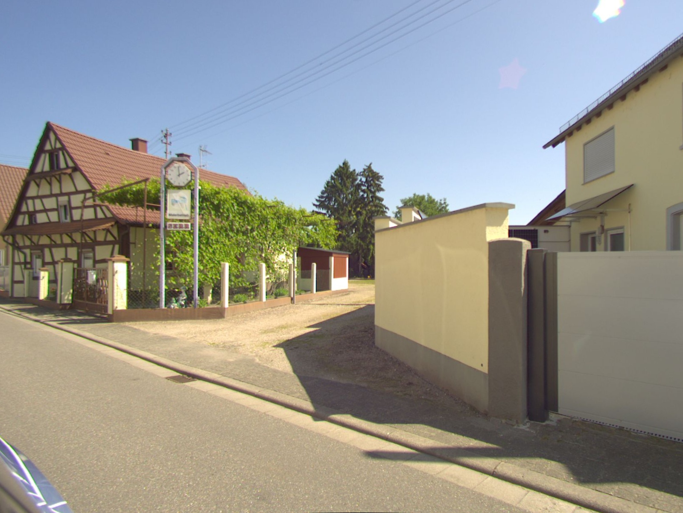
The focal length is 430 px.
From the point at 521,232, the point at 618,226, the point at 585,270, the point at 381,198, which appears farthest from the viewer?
the point at 381,198

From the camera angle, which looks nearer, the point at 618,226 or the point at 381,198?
the point at 618,226

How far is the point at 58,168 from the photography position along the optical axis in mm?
19706

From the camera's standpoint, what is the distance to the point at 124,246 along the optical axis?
1709cm

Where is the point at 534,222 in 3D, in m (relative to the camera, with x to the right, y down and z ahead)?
(9.47, -1.62, 20.47)

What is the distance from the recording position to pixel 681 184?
894 cm

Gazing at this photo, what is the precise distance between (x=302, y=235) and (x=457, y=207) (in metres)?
16.3

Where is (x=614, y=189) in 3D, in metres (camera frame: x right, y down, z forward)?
(7.76, -1.85, 11.73)

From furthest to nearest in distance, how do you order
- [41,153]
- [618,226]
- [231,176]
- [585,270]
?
1. [231,176]
2. [41,153]
3. [618,226]
4. [585,270]

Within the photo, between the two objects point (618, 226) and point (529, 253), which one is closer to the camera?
point (529, 253)

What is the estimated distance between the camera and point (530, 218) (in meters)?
20.2

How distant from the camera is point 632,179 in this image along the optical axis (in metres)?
10.7

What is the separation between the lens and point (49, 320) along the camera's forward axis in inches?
490

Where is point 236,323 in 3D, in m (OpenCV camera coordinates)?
(-2.67, 1.66, 10.98)

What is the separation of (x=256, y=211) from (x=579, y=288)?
1464cm

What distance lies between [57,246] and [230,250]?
8752mm

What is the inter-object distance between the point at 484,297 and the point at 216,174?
25363mm

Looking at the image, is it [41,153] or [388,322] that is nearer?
[388,322]

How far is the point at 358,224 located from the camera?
6109 centimetres

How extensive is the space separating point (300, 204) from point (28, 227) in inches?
468

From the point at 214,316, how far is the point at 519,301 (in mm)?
9421

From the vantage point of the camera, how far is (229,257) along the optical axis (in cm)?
1505

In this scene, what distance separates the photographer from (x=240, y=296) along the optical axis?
14.8m
